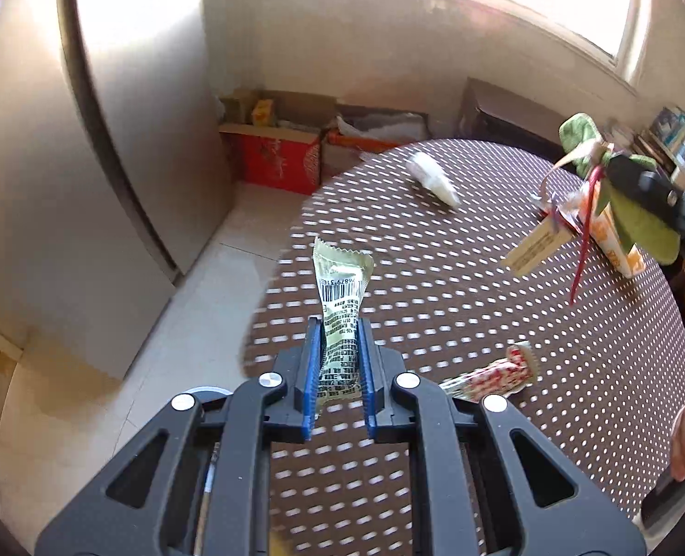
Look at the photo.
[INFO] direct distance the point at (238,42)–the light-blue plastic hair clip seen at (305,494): no light-blue plastic hair clip in view
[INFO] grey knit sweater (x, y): not in frame
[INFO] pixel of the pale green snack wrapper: (341,288)
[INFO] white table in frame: no
